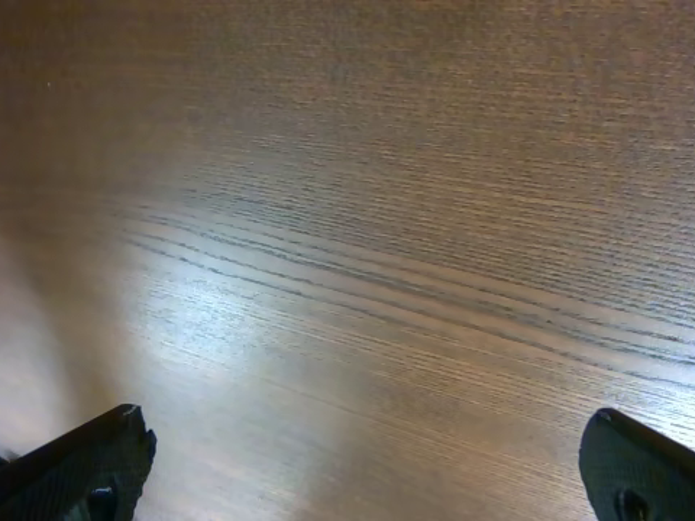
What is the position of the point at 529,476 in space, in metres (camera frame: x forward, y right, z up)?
(0.236, 0.093, -0.111)

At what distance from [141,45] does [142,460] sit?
0.222 metres

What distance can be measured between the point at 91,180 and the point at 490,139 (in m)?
0.246

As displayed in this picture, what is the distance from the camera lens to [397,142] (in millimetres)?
202

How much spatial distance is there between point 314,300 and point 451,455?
0.369 ft

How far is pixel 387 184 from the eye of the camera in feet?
0.693

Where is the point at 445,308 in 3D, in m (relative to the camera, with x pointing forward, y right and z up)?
(0.222, 0.047, -0.023)

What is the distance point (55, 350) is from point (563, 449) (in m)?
0.395

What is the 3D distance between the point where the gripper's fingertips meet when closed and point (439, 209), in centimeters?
12.9

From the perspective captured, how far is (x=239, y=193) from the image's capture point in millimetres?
251

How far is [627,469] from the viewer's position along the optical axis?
0.256ft

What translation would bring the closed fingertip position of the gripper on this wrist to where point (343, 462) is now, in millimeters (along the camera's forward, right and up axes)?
(200, -5, -92)

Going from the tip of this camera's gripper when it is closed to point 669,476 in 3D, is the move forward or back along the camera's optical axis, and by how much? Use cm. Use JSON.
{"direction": "back", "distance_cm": 2.7}

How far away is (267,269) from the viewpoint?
0.263m

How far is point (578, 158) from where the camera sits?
0.172 meters

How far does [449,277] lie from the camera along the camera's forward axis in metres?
0.214

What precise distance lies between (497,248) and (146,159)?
7.89 inches

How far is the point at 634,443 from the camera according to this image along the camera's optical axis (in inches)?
3.01

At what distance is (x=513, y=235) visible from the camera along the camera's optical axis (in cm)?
19.4

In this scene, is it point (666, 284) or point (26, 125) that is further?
point (26, 125)

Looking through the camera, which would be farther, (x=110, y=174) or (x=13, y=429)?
(x=13, y=429)

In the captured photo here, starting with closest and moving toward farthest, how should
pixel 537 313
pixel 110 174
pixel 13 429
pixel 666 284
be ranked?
pixel 666 284 → pixel 537 313 → pixel 110 174 → pixel 13 429

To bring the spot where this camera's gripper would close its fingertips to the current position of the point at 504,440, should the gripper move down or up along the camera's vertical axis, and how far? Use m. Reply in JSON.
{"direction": "down", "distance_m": 0.057}

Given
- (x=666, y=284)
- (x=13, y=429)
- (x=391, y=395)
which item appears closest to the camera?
(x=666, y=284)

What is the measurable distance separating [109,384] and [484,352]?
310mm

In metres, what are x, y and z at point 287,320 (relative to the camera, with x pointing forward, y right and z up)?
(0.270, -0.034, -0.034)
